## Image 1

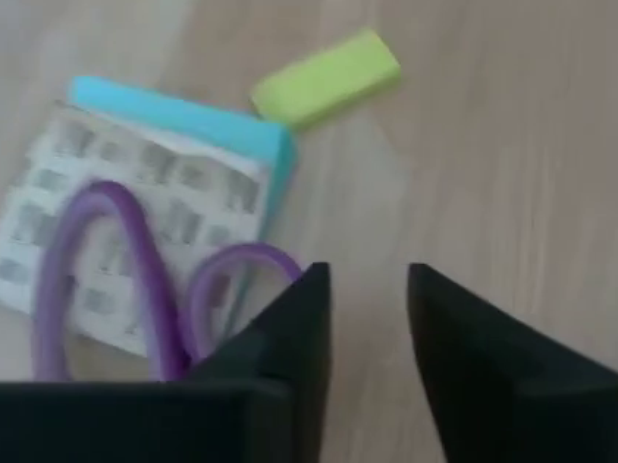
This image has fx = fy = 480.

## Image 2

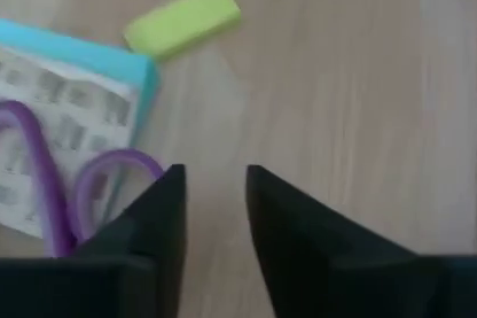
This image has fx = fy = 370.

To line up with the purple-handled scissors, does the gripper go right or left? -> left
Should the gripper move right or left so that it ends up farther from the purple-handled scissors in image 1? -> right
